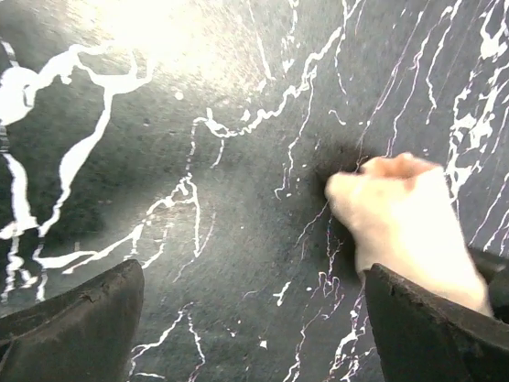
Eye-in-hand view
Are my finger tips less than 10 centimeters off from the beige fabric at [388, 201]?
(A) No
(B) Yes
B
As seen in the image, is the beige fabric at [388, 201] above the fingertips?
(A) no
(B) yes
B
